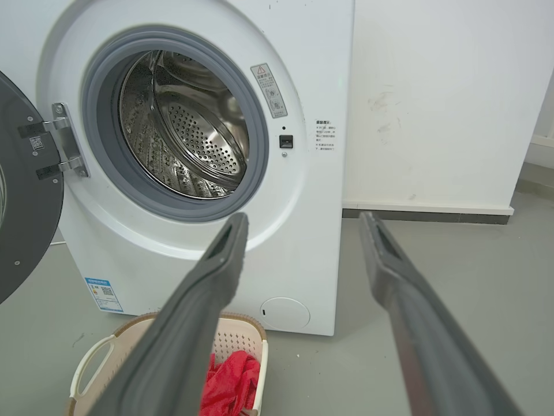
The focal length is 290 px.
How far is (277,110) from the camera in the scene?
45.7 centimetres

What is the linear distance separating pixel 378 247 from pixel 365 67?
0.974m

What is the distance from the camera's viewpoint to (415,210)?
1094mm

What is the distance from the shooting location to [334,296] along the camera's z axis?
603 mm

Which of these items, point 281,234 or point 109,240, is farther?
point 109,240

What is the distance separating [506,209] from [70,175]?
54.02 inches

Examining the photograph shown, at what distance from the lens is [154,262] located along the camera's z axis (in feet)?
2.126

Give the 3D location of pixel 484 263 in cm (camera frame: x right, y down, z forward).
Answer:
(68.0, 18.2, 88.2)

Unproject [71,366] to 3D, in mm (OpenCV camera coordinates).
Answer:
(-475, 366, 676)

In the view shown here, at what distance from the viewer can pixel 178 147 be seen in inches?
36.59

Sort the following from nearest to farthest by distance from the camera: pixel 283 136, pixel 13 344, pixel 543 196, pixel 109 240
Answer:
pixel 283 136 < pixel 109 240 < pixel 13 344 < pixel 543 196

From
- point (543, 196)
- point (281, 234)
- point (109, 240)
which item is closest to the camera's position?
point (281, 234)

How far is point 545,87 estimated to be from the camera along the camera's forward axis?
816 millimetres

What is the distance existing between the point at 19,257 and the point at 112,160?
227 mm

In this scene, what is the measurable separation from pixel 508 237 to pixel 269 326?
0.940m

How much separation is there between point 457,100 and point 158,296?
1.064 m

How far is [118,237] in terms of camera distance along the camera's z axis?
63.3 cm

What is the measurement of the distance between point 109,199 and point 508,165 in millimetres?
1237

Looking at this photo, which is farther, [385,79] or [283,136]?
[385,79]

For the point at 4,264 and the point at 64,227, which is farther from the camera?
the point at 64,227

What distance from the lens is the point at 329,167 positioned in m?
0.464

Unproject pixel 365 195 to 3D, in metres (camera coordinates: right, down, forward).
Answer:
(0.352, -0.053, 1.118)

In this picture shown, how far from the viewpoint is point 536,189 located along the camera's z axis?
1260mm
